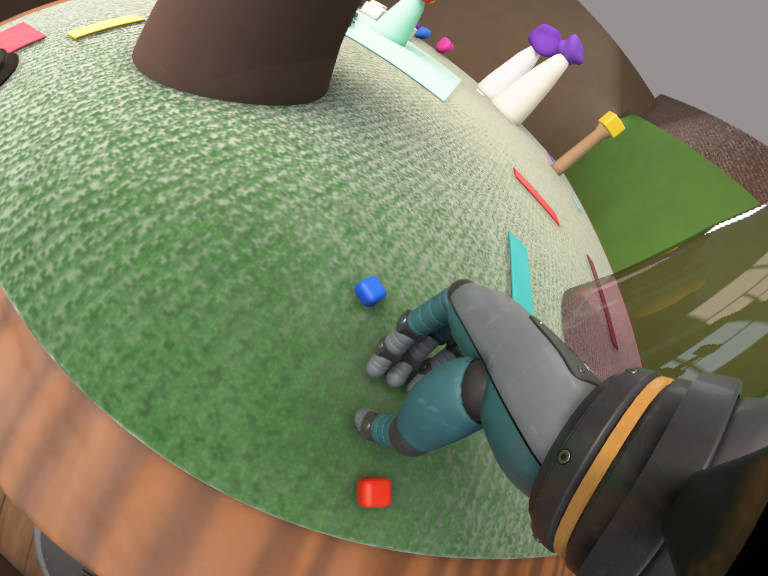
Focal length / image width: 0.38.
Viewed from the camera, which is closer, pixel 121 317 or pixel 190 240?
pixel 121 317

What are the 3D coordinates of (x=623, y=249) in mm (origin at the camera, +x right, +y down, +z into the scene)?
(1789, -288, 1683)

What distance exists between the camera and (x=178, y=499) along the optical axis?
0.10 metres

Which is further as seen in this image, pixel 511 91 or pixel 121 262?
pixel 511 91

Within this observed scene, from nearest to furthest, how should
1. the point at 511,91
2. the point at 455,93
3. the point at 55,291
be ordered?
1. the point at 55,291
2. the point at 455,93
3. the point at 511,91

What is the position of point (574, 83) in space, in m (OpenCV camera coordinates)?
(2.186, -2.346, 2.307)

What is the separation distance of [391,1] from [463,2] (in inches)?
32.29

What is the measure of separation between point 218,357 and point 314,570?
14.3 cm

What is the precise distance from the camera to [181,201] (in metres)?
0.17

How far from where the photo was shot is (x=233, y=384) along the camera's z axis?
0.14 m

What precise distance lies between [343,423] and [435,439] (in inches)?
3.50

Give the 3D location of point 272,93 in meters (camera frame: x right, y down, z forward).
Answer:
(-0.128, -0.224, 0.271)

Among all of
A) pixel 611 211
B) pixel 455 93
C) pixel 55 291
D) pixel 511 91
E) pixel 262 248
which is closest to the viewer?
pixel 55 291

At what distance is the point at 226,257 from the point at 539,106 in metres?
3.80

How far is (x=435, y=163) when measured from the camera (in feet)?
1.46

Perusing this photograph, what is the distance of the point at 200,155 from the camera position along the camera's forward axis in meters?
0.20

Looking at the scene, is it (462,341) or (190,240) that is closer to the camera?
(462,341)

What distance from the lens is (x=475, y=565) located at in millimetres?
162

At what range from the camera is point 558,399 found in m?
0.07

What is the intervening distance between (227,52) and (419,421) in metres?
0.35

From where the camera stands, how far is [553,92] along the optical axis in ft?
8.17

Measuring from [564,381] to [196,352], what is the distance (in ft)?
0.57

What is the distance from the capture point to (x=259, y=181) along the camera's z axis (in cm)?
22.5
